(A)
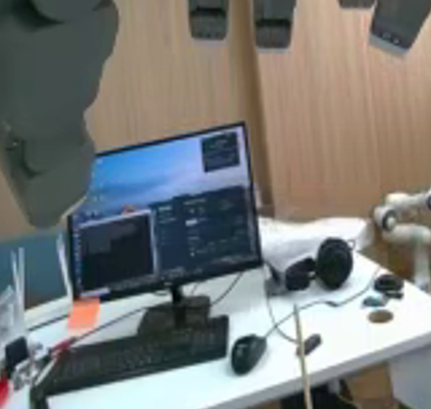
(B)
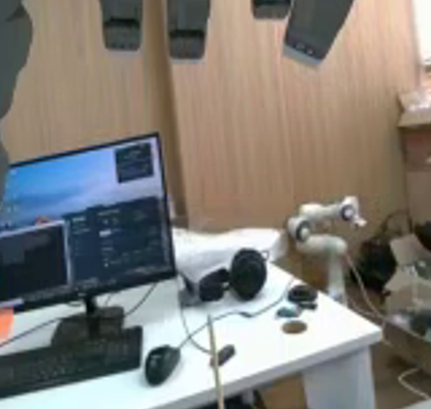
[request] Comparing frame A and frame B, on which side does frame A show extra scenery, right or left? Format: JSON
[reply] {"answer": "left"}
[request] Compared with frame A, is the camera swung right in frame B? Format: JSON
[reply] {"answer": "yes"}
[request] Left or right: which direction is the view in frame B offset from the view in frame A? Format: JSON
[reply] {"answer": "right"}
